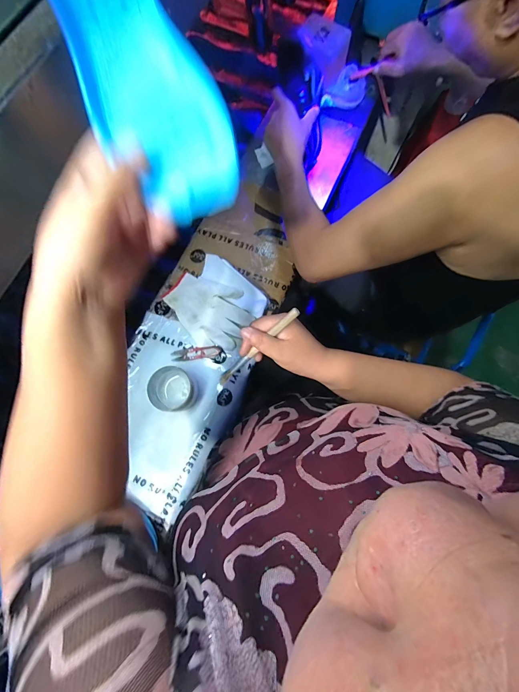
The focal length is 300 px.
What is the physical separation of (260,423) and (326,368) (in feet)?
0.431

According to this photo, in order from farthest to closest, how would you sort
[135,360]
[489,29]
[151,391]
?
[135,360], [151,391], [489,29]

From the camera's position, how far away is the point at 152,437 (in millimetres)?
580

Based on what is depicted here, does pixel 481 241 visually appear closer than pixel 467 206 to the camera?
No

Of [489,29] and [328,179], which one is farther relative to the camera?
[328,179]

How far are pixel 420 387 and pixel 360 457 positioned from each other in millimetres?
178

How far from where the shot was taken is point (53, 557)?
0.213m

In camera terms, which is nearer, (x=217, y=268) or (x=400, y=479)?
(x=400, y=479)

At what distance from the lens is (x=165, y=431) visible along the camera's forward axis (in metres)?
0.580

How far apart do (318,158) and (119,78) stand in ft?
2.038

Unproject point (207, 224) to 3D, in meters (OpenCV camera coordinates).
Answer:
(-0.119, -0.279, 0.679)

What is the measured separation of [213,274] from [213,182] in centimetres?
42.5

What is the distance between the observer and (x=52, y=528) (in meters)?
0.231

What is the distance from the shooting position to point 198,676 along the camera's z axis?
0.158 m

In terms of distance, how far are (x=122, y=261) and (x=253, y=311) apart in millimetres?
391

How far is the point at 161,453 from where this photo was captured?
57.3 centimetres

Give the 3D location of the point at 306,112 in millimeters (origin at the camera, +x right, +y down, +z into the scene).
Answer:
(95, -466, 591)

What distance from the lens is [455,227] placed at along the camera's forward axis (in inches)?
15.55

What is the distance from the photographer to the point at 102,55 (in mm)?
212

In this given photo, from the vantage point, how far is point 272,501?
246mm

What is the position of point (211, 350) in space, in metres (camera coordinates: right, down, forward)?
(-0.098, 0.009, 0.609)

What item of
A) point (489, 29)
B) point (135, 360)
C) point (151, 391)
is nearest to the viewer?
point (489, 29)

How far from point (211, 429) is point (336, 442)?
346 mm
